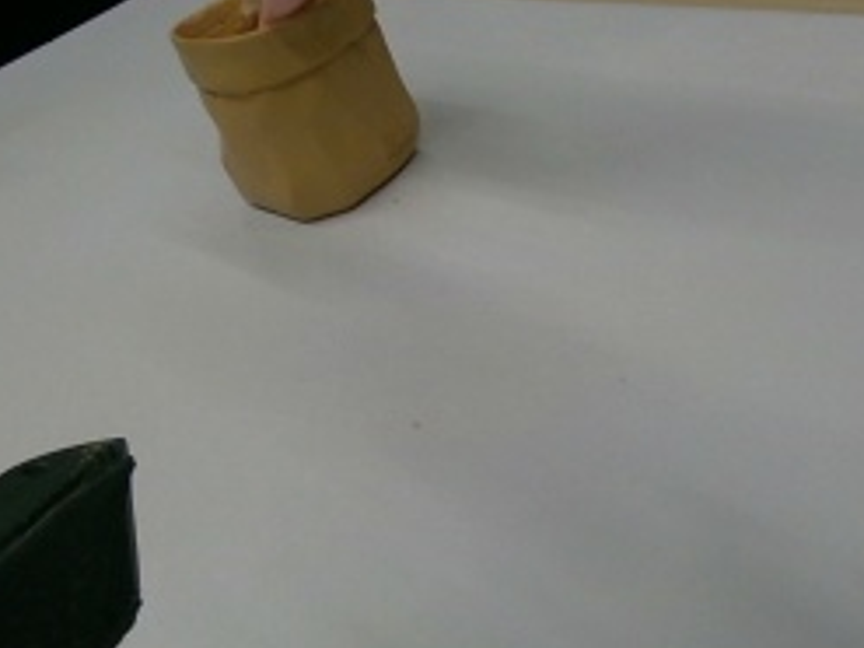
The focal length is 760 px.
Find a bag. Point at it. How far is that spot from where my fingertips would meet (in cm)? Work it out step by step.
Where the fingertips would meet: pixel (489, 450), depth: about 11.2 cm
Bag: pixel (302, 106), depth: about 28.0 cm
Ahead = object depth - fingertip depth = 28.0 - 11.2 = 16.8 cm
Right of the fingertips: about -5.5 cm
Down from the fingertips: about -11.7 cm
Total distance = sqrt(ahead^2 + right^2 + down^2) = sqrt(16.8^2 + (-5.5)^2 + (-11.7)^2) = 21.2 cm
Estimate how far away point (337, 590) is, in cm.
19.1
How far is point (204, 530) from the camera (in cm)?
21.5
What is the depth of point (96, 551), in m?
0.079
